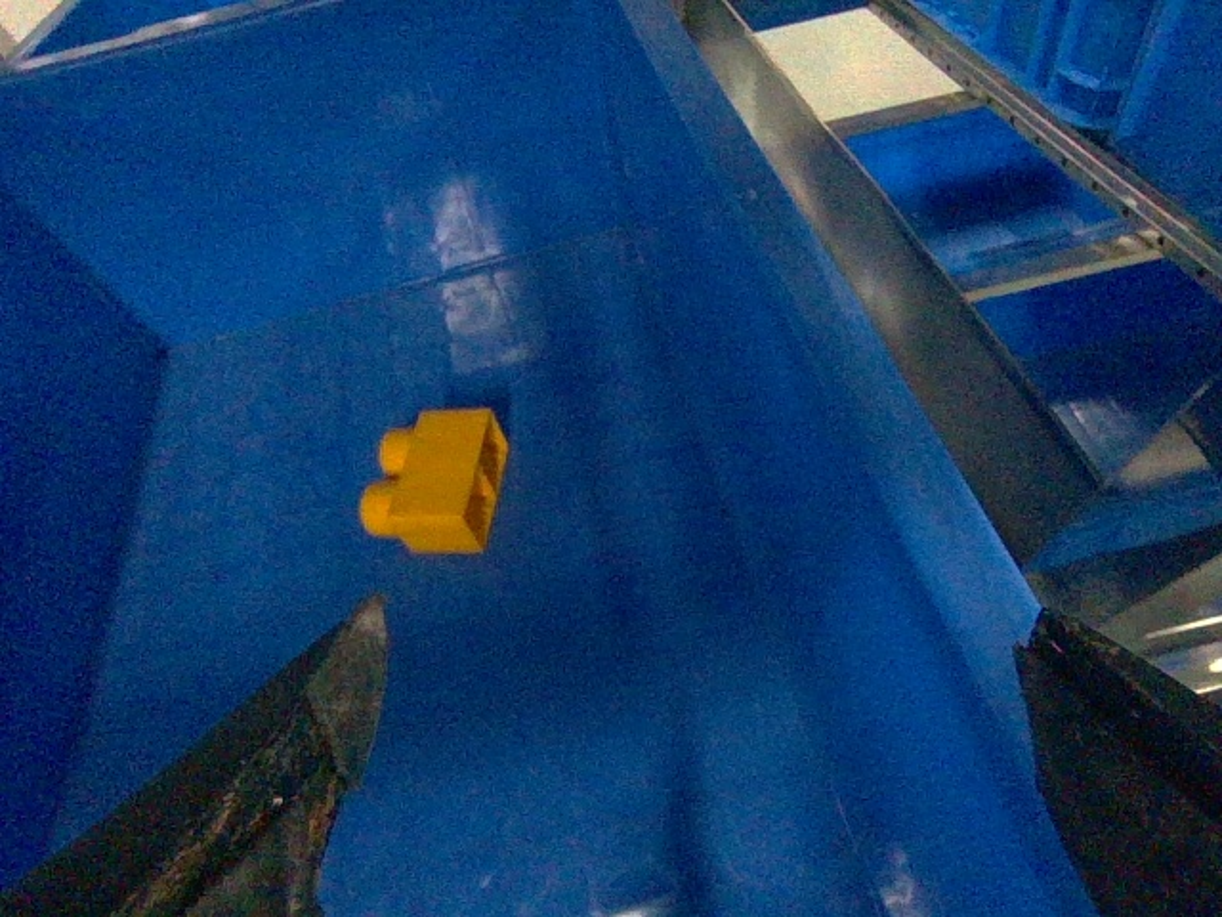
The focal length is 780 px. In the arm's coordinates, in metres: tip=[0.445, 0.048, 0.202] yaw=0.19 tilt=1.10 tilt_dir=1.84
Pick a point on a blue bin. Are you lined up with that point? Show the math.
Blue bin: at (715, 686)
Where the gripper would land if it went straight down: (751, 840)
Offset right in the image ~ -0.009 m
Offset up in the image ~ 0.058 m
Image right, in the arm's axes = (cos(yaw), sin(yaw)) = (cos(0.19), sin(0.19)) = (0.982, 0.189)
Image up, in the arm's axes = (-sin(yaw), cos(yaw)) = (-0.189, 0.982)
Move = offset right * image right + offset up * image up = -0.009 * (0.982, 0.189) + 0.058 * (-0.189, 0.982) = (-0.020, 0.055) m
Goal = tip + move = (0.445, 0.048) + (-0.020, 0.055) = (0.425, 0.103) m
Distance to move = sqrt((-0.020)**2 + 0.055**2) = 0.059 m
Lined up (within 0.02 m)? 0.059 >= 0.02, so no
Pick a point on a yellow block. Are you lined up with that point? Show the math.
Yellow block: at (443, 463)
Where the gripper would land if it went straight down: (751, 840)
Offset right in the image ~ -0.126 m
Offset up in the image ~ 0.163 m
Image right, in the arm's axes = (cos(yaw), sin(yaw)) = (cos(0.19), sin(0.19)) = (0.982, 0.189)
Image up, in the arm's axes = (-sin(yaw), cos(yaw)) = (-0.189, 0.982)
Move = offset right * image right + offset up * image up = -0.126 * (0.982, 0.189) + 0.163 * (-0.189, 0.982) = (-0.155, 0.136) m
Goal = tip + move = (0.445, 0.048) + (-0.155, 0.136) = (0.290, 0.184) m
Distance to move = sqrt((-0.155)**2 + 0.136**2) = 0.206 m
Lined up (within 0.02 m)? 0.206 >= 0.02, so no
